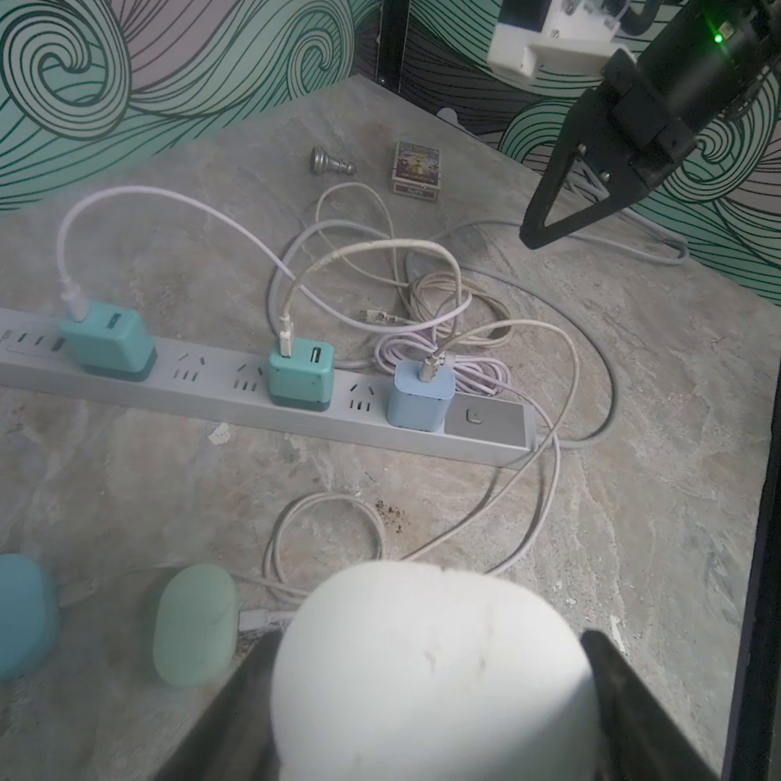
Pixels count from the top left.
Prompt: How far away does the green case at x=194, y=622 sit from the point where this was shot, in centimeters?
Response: Roughly 24.4 cm.

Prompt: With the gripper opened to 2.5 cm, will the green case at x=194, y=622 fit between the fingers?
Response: No.

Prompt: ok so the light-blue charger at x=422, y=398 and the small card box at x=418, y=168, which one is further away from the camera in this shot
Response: The small card box.

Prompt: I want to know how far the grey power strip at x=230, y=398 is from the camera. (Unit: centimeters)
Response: Roughly 31.5 cm.

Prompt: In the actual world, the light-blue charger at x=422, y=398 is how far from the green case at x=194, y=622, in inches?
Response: Roughly 7.1 in.

